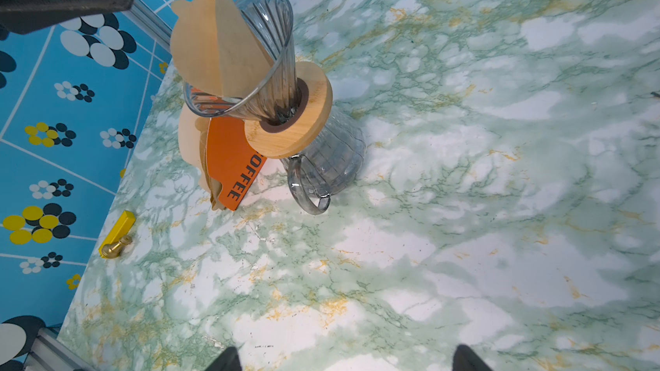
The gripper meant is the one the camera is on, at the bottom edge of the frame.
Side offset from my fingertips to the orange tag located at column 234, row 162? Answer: left: 5.9 inches
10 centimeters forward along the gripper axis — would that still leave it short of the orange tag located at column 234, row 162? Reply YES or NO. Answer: YES
